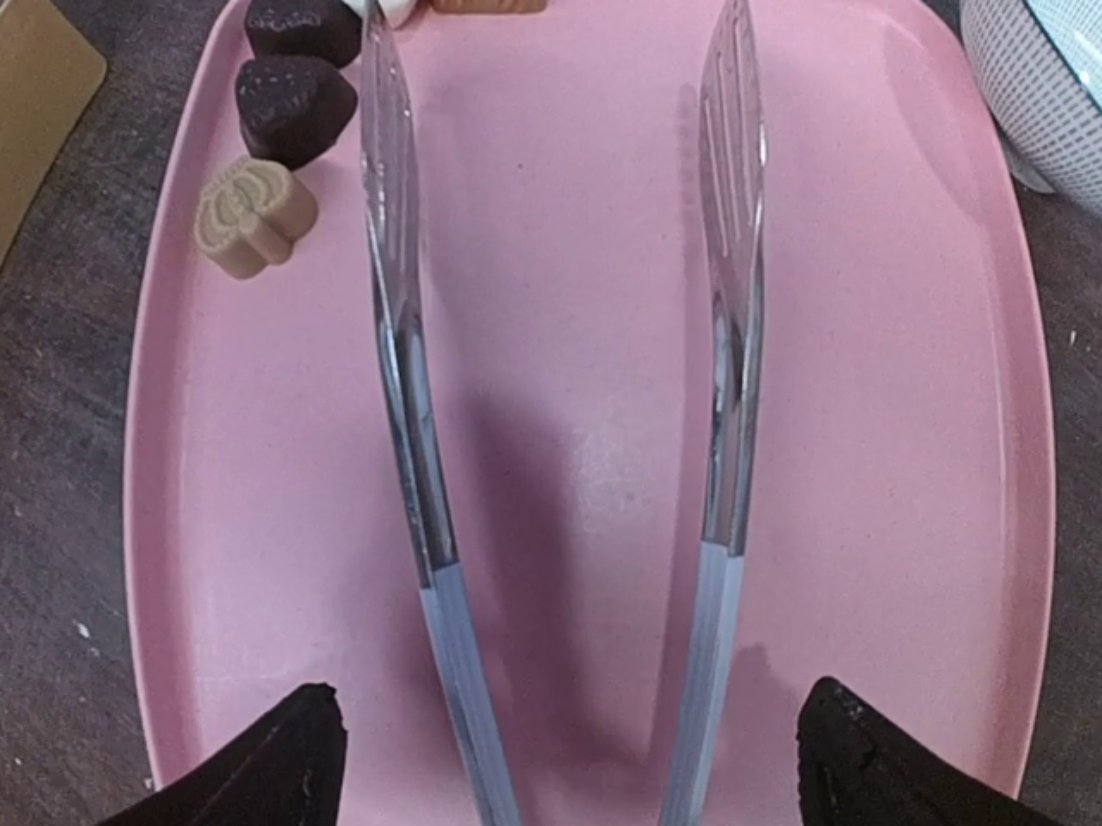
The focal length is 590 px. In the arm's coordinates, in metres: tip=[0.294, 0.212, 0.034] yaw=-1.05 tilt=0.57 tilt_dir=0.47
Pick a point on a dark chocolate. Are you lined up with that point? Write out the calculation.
Dark chocolate: at (297, 104)
Going straight down, the gripper lands at: (565, 683)
Error right in the image ~ -0.058 m
Error up in the image ~ 0.126 m
Image right, in the arm's axes = (cos(yaw), sin(yaw)) = (cos(-1.05), sin(-1.05)) = (0.498, -0.867)
Image up, in the arm's axes = (-sin(yaw), cos(yaw)) = (0.867, 0.498)
Move = error right * image right + error up * image up = -0.058 * (0.498, -0.867) + 0.126 * (0.867, 0.498) = (0.080, 0.113) m
New position = tip + move = (0.294, 0.212) + (0.080, 0.113) = (0.374, 0.325) m
Length of the move = sqrt(0.080**2 + 0.113**2) = 0.138 m
Lined up (within 0.02 m)? 0.138 >= 0.02, so no
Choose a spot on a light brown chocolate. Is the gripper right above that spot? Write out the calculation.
Light brown chocolate: at (259, 207)
Going straight down, the gripper lands at: (565, 683)
Error right in the image ~ -0.063 m
Error up in the image ~ 0.099 m
Image right, in the arm's axes = (cos(yaw), sin(yaw)) = (cos(-1.05), sin(-1.05)) = (0.498, -0.867)
Image up, in the arm's axes = (-sin(yaw), cos(yaw)) = (0.867, 0.498)
Move = error right * image right + error up * image up = -0.063 * (0.498, -0.867) + 0.099 * (0.867, 0.498) = (0.054, 0.104) m
New position = tip + move = (0.294, 0.212) + (0.054, 0.104) = (0.348, 0.316) m
Length of the move = sqrt(0.054**2 + 0.104**2) = 0.117 m
Lined up (within 0.02 m)? 0.117 >= 0.02, so no
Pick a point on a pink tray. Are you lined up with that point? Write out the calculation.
Pink tray: at (901, 568)
Going straight down, the gripper lands at: (565, 683)
Error right in the image ~ 0.080 m
Error up in the image ~ 0.019 m
Image right, in the arm's axes = (cos(yaw), sin(yaw)) = (cos(-1.05), sin(-1.05)) = (0.498, -0.867)
Image up, in the arm's axes = (-sin(yaw), cos(yaw)) = (0.867, 0.498)
Move = error right * image right + error up * image up = 0.080 * (0.498, -0.867) + 0.019 * (0.867, 0.498) = (0.056, -0.060) m
New position = tip + move = (0.294, 0.212) + (0.056, -0.060) = (0.350, 0.152) m
Length of the move = sqrt(0.056**2 + (-0.060)**2) = 0.082 m
Lined up (within 0.02 m)? 0.082 >= 0.02, so no
